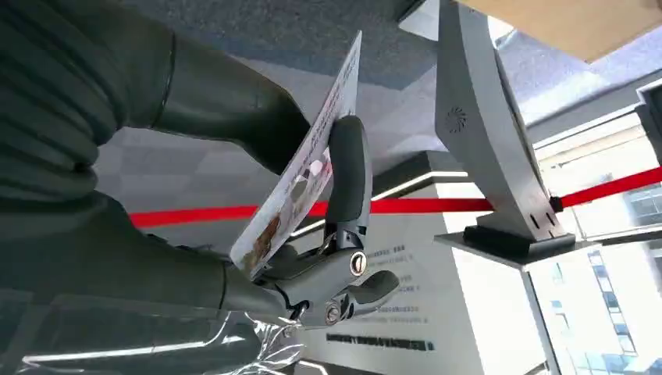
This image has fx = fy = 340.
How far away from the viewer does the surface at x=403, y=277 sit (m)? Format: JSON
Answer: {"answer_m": 3.48}
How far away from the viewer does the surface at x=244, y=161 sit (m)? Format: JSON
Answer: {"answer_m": 2.64}
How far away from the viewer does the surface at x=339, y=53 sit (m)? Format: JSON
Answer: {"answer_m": 1.57}
